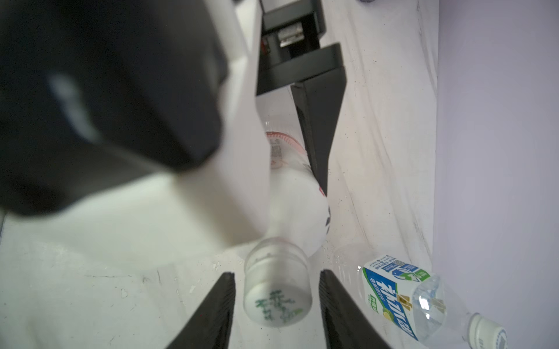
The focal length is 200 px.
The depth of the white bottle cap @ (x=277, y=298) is eight centimetres.
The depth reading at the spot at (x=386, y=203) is forty-one centimetres.
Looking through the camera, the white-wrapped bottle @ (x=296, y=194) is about eleven centimetres away.
